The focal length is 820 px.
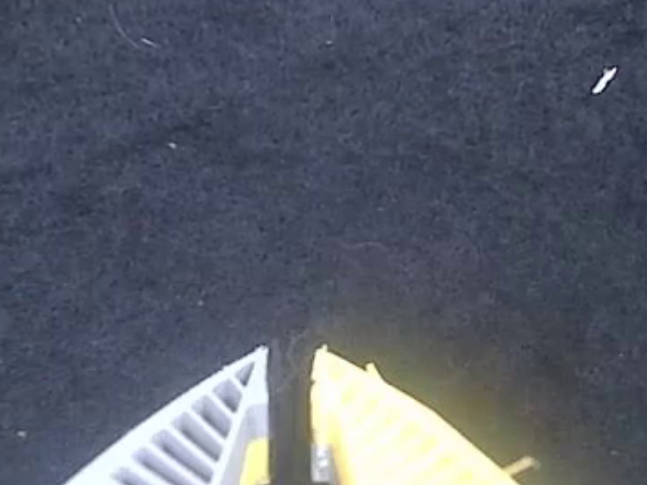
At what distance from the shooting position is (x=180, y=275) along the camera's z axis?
0.499 ft

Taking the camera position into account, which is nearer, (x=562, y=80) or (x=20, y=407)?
(x=20, y=407)

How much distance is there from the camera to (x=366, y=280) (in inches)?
6.35

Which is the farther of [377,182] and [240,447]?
[377,182]

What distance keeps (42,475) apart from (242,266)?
0.050m

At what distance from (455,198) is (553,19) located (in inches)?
1.75

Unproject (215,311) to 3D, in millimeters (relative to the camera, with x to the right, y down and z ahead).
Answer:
(-20, 13, 154)

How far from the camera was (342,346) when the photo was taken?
15.9 centimetres

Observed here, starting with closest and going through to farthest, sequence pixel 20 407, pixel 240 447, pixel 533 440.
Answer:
pixel 240 447 < pixel 20 407 < pixel 533 440

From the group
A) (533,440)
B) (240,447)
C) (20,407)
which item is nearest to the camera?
(240,447)

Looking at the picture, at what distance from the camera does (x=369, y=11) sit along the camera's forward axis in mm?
163

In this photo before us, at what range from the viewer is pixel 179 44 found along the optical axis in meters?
0.153

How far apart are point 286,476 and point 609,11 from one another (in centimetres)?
11.9

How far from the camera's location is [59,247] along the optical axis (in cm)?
14.7

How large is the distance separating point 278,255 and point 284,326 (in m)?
0.013

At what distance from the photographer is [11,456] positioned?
14.4 centimetres

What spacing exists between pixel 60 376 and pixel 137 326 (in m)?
0.015

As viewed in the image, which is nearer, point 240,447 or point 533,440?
point 240,447

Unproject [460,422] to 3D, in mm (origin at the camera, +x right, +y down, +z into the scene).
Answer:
(28, 36, 166)

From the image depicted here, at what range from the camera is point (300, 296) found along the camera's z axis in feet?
0.518

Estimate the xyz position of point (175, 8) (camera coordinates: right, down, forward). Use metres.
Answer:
(-0.027, -0.043, 0.153)

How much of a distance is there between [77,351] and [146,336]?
0.039 feet

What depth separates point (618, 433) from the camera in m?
0.176
